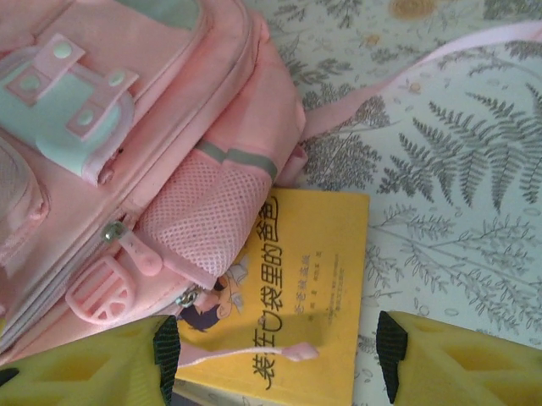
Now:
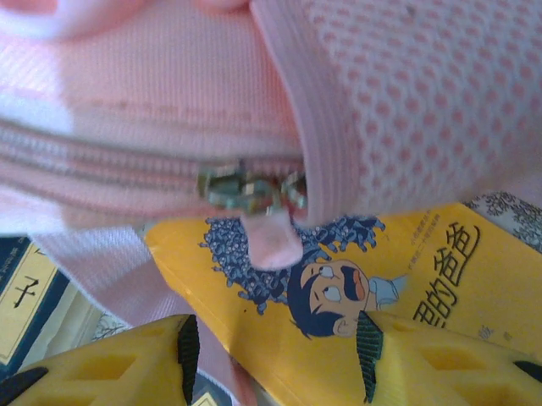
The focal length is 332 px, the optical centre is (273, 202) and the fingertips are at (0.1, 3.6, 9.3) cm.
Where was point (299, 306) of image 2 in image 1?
[190, 315]
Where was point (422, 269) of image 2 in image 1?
[253, 243]
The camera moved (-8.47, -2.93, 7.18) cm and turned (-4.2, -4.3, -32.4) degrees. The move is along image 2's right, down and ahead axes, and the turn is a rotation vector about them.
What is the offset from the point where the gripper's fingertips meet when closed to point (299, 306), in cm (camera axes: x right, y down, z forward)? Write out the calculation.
In image 1: (190, 315)
Lens distortion: small
With the camera's turn undone = (190, 315) rotated by (4.2, 4.3, 32.4) degrees = (177, 235)
Disparity in x = 177 - 299 = -122 px
Pixels from centre = 177 - 273 = -96 px
Depth = (focal length * move right - pixels from centre * move ahead) / disparity = (332 * (-8.47) - (-96) * 7.18) / (-122) = (-2812.04 - (-689.28)) / (-122) = -2122.76 / (-122) = 17.4 cm
Right of the camera = (x - centre x) * depth / focal length = (299 - 273) * 17.4 / 332 = 1.4 cm
Down from the camera = (y - centre y) * depth / focal length = (306 - 202) * 17.4 / 332 = 5.5 cm
From the fingertips = (right, down, depth) - fingertips = (1.4, 5.5, 17.4) - (0.1, 3.6, 9.3) = (1.3, 1.9, 8.1) cm
Between the fingers? no
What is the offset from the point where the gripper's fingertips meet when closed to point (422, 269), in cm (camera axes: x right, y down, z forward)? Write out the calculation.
In image 1: (253, 243)
Lens distortion: small
With the camera's turn undone = (253, 243) rotated by (4.2, 4.3, 32.4) degrees = (265, 210)
Disparity in x = 265 - 422 = -157 px
Pixels from centre = 265 - 273 = -8 px
Depth = (focal length * move right - pixels from centre * move ahead) / disparity = (332 * (-8.47) - (-8) * 7.18) / (-157) = (-2812.04 - (-57.44)) / (-157) = -2754.6 / (-157) = 17.5 cm
Right of the camera = (x - centre x) * depth / focal length = (422 - 273) * 17.5 / 332 = 7.9 cm
Down from the camera = (y - centre y) * depth / focal length = (269 - 202) * 17.5 / 332 = 3.5 cm
From the fingertips = (right, down, depth) - fingertips = (7.9, 3.5, 17.5) - (0.1, 3.6, 9.3) = (7.8, -0.1, 8.2) cm
Between the fingers? no
